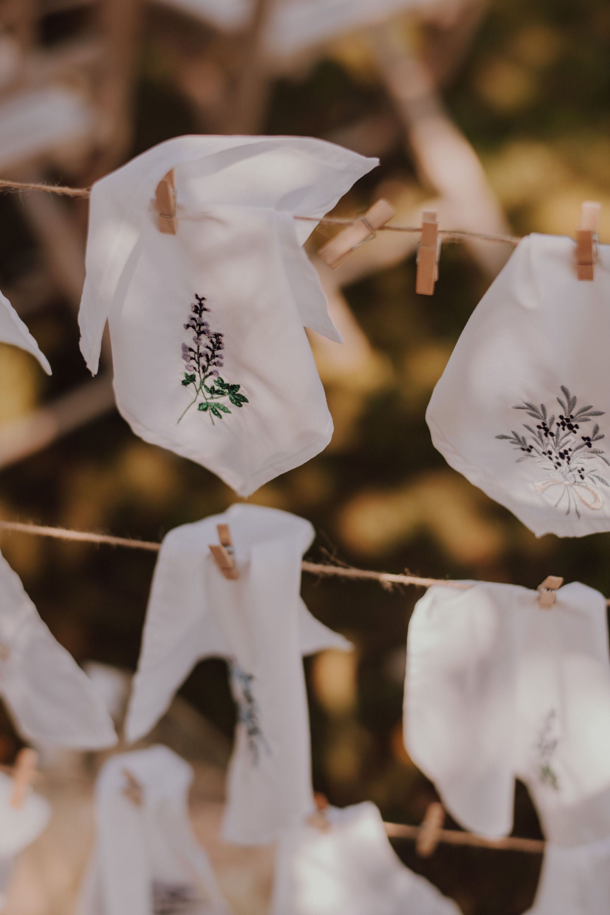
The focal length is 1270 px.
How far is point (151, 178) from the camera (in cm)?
68.6
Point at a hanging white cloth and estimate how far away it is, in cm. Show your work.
Position in the image: (216, 298)
Edges: (216, 136), (230, 485)
Size in pixels = √((230 - 216)² + (485 - 136)²) = 349 px
True size ≈ 20.1 cm
Distance from the camera = focal length × true size / size in pixels = 1270 × 20.1 / 349 = 73.1 cm
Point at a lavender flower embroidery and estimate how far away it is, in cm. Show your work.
Position in the image: (207, 367)
Edges: (195, 295), (218, 418)
Size in pixels = √((218 - 195)² + (418 - 295)²) = 125 px
True size ≈ 7.7 cm
Distance from the camera = focal length × true size / size in pixels = 1270 × 7.7 / 125 = 78.2 cm
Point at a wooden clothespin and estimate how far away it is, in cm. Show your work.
Position in the image: (428, 254)
Edges: (424, 295), (431, 210)
Size in pixels = √((431 - 424)² + (295 - 210)²) = 85 px
True size ≈ 4.7 cm
Distance from the camera = focal length × true size / size in pixels = 1270 × 4.7 / 85 = 70.2 cm
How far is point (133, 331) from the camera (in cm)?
75.9
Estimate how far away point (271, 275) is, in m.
0.713
